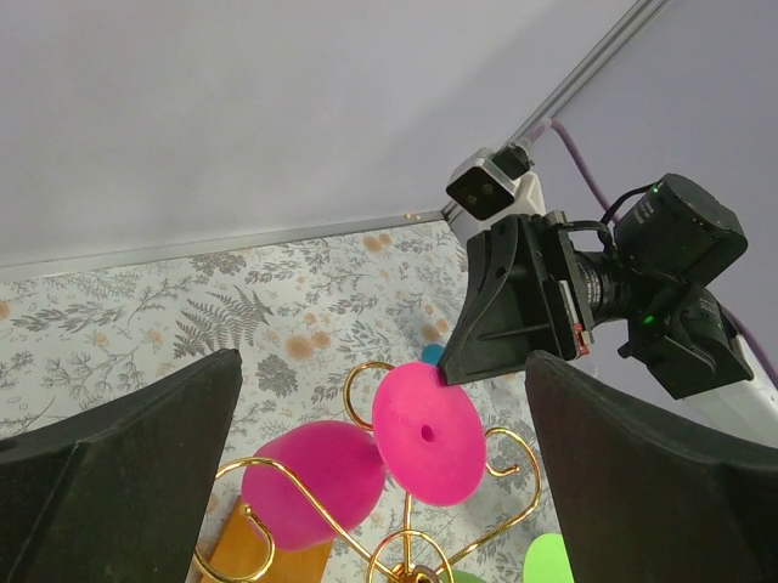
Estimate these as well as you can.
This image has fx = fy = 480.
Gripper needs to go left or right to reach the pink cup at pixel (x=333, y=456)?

left

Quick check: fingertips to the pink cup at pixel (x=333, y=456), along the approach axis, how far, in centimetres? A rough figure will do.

3

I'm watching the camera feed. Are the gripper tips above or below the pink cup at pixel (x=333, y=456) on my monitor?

above

